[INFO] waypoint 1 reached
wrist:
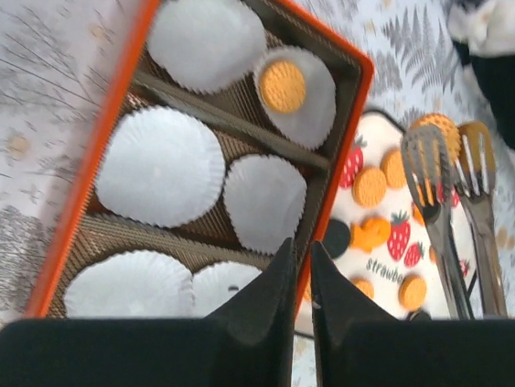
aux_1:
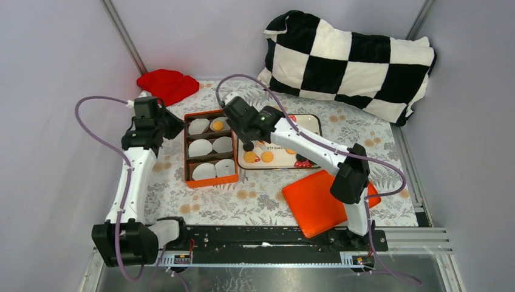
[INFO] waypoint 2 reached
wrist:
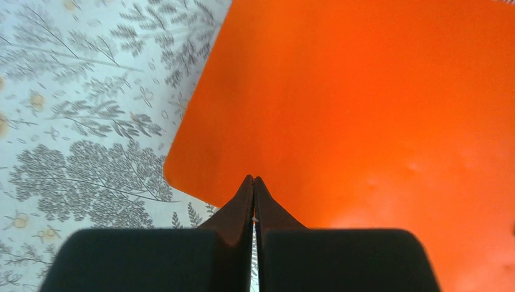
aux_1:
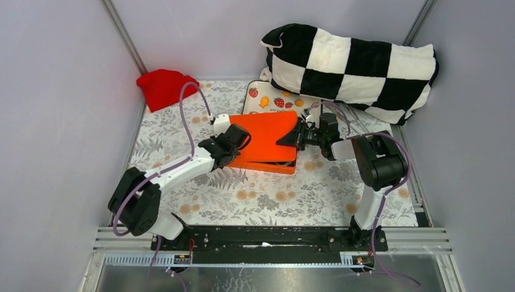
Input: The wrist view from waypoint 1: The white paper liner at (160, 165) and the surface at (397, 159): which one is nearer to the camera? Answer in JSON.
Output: {"answer": "white paper liner at (160, 165)"}
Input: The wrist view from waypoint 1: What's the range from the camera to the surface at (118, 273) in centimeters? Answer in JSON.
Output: {"answer_cm": 32.8}
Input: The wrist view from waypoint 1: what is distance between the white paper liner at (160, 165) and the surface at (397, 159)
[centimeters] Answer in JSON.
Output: {"answer_cm": 28.1}
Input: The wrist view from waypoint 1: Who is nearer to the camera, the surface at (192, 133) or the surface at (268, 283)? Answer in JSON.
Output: {"answer": "surface at (268, 283)"}
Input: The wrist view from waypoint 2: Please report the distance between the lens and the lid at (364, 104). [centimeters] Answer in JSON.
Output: {"answer_cm": 23.2}
